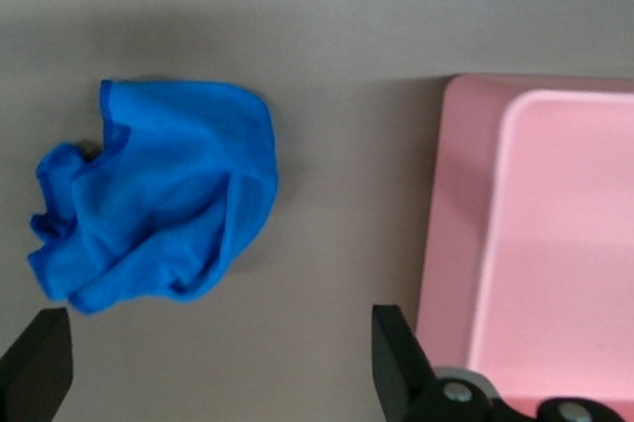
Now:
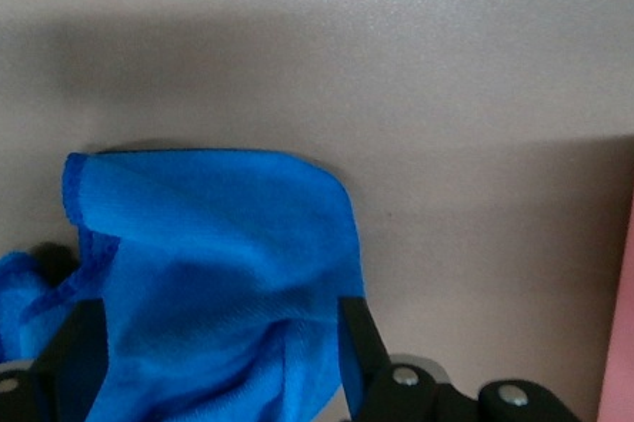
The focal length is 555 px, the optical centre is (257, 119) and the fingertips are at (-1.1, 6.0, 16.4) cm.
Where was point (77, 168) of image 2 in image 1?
[108, 86]
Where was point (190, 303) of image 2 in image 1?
[172, 166]
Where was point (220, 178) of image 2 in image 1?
[190, 97]
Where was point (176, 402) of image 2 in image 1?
[164, 225]
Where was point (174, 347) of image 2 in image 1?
[163, 189]
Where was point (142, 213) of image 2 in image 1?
[145, 112]
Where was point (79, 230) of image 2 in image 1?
[104, 126]
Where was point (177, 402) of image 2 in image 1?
[165, 225]
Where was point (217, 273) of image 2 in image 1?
[187, 146]
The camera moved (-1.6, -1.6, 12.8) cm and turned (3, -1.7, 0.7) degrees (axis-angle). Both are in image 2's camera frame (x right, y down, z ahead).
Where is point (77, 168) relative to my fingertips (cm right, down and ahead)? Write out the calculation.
Match in image 1: (108, 86)
Lens distortion: small
Without the rotation = (108, 86) rotated by (-3, 1.7, -0.7) degrees = (126, 117)
Disparity in y = 117 - 168 = -51 px
Pixels from centre = 117 - 119 = -2 px
Depth = (focal length · move down - pixels from centre · move ahead) / disparity = (555 · (-1.6) - (-2) · 12.8) / (-51) = (-888 - (-25.6)) / (-51) = -862.4 / (-51) = 16.9 cm
Right of the camera = (x - centre x) · depth / focal length = (77 - 257) · 16.9 / 555 = -5.5 cm
Down from the camera = (y - centre y) · depth / focal length = (168 - 119) · 16.9 / 555 = 1.5 cm
From the fingertips = (right, down, depth) - fingertips = (-5.5, 1.5, 16.9) - (-1.1, 6.0, 16.4) = (-4.4, -4.5, 0.5) cm
Between the fingers? no
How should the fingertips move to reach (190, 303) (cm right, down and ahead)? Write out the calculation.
Match in image 1: (172, 166)
Lens distortion: small
Without the rotation = (172, 166) rotated by (-3, 1.7, -0.7) degrees = (189, 196)
Disparity in y = 196 - 303 = -107 px
Pixels from centre = 196 - 119 = 77 px
Depth = (focal length · move down - pixels from centre · move ahead) / disparity = (555 · (-1.6) - 77 · 12.8) / (-107) = (-888 - 985.6) / (-107) = -1873.6 / (-107) = 17.5 cm
Right of the camera = (x - centre x) · depth / focal length = (190 - 257) · 17.5 / 555 = -2.1 cm
Down from the camera = (y - centre y) · depth / focal length = (303 - 119) · 17.5 / 555 = 5.8 cm
From the fingertips = (right, down, depth) - fingertips = (-2.1, 5.8, 17.5) - (-1.1, 6.0, 16.4) = (-1.0, -0.2, 1.1) cm
Between the fingers? maybe
